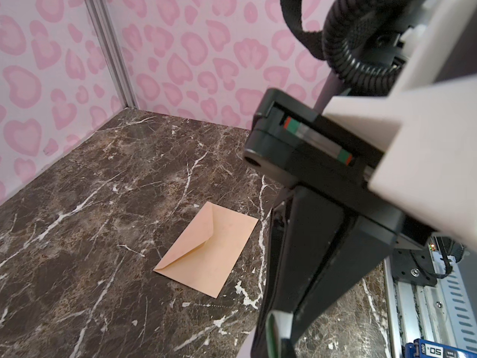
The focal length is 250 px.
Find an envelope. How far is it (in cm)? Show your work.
Position in the image: (199, 260)
Endpoints: (185, 284), (225, 208)
Apparent size = sqrt((225 - 185)^2 + (284 - 208)^2) = 86 px
Real size: about 15.5 cm
Depth = focal length * real size / apparent size = 250 * 15.5 / 86 = 45.1 cm
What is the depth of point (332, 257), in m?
0.105
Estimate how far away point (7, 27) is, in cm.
46.5
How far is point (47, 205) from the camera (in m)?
0.475
